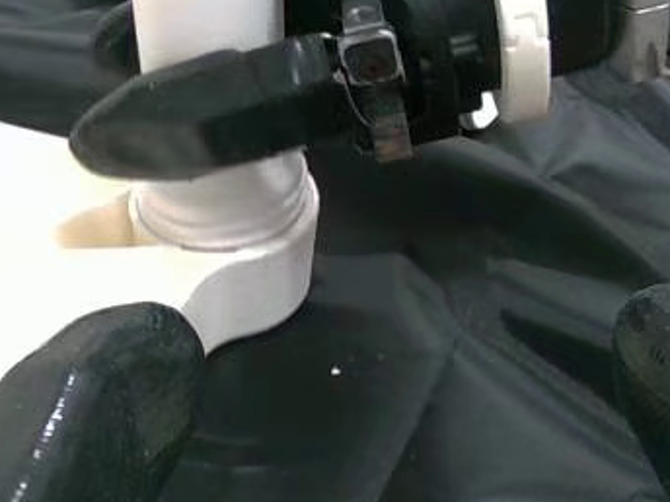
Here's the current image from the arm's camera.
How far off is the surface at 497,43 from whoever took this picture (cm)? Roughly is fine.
Roughly 18 cm from the viewpoint.
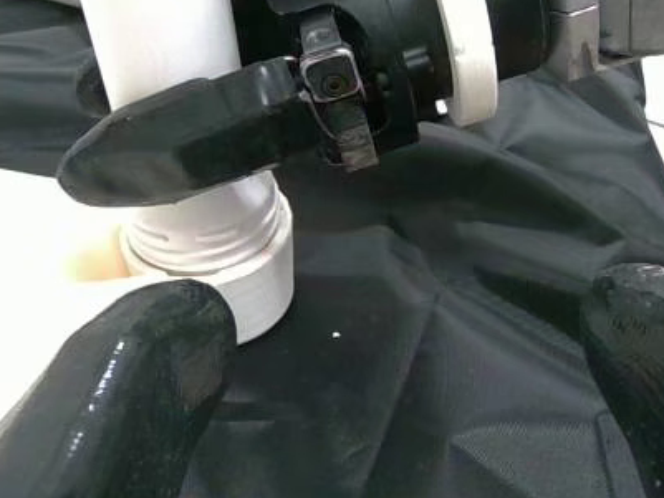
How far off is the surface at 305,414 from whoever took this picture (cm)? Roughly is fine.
Roughly 21 cm from the viewpoint.
